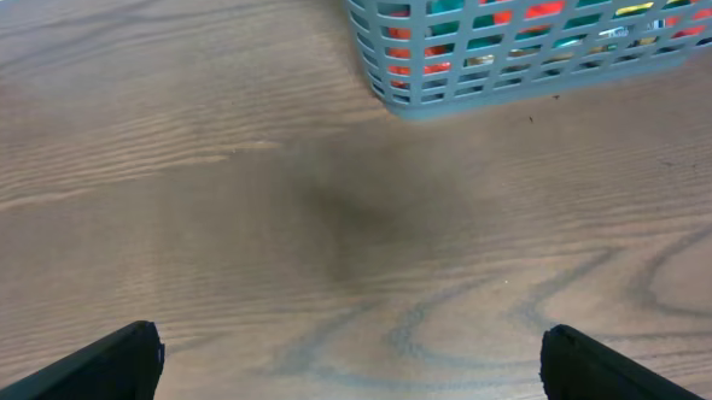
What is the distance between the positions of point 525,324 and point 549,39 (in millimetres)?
232

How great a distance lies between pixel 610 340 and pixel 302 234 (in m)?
0.281

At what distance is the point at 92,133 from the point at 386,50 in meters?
0.373

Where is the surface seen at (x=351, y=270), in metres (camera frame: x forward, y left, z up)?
(0.365, 0.004, -0.066)

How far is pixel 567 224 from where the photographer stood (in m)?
0.359

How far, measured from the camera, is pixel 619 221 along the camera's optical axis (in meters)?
0.355

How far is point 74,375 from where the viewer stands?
67mm

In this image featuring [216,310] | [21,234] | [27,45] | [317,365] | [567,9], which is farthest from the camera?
[27,45]

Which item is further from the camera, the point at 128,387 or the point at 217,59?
the point at 217,59

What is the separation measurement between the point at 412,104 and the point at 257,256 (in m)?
0.207

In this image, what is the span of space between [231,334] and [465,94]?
0.309 metres

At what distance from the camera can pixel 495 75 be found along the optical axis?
34.0cm

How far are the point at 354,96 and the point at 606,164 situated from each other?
26.1 cm

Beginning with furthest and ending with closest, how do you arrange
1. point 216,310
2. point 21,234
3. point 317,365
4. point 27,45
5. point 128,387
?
point 27,45 > point 21,234 > point 216,310 > point 317,365 > point 128,387

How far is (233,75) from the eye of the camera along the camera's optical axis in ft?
1.529

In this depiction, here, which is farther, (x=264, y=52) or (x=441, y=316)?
(x=264, y=52)

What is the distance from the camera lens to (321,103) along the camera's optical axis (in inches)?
17.22

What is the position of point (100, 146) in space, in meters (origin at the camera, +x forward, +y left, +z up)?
(0.449, 0.298, 0.063)

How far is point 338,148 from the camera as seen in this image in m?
0.414

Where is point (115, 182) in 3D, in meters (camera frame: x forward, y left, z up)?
(0.429, 0.268, 0.019)

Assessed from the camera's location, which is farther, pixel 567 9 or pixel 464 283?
pixel 464 283

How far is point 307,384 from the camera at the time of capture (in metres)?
0.332

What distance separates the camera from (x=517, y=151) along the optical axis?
0.390 meters
